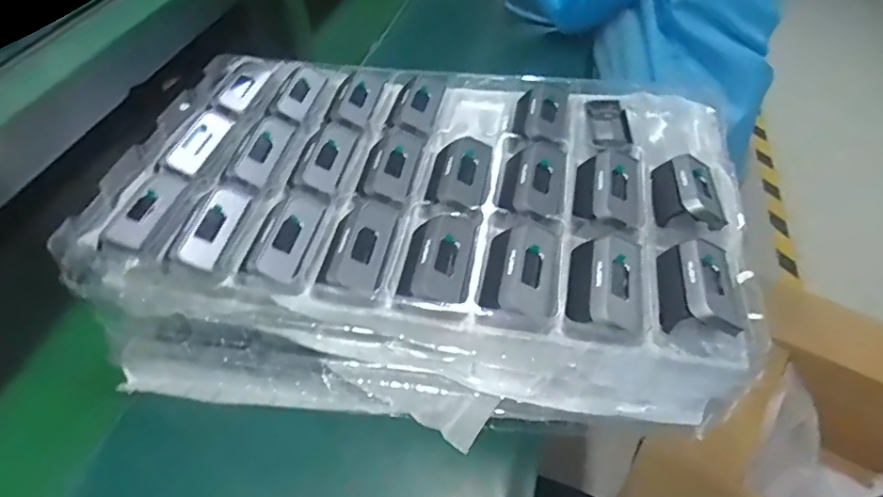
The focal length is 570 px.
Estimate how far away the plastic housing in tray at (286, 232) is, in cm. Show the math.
Edge pixels: (311, 195), (267, 277)
Real size ≈ 7.0 cm
Apparent size = √((311 - 267)² + (277 - 195)²) = 93 px
Depth = focal length × real size / apparent size = 570 × 7.0 / 93 = 42.9 cm
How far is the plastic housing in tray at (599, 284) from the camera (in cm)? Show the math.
Edge pixels: (610, 235), (610, 327)
Real size ≈ 6.3 cm
Apparent size = 327 - 235 = 92 px
Depth = focal length × real size / apparent size = 570 × 6.3 / 92 = 39.0 cm
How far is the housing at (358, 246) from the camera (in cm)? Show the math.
Edge pixels: (373, 200), (347, 289)
Real size ≈ 6.7 cm
Apparent size = √((373 - 347)² + (289 - 200)²) = 93 px
Depth = focal length × real size / apparent size = 570 × 6.7 / 93 = 41.1 cm
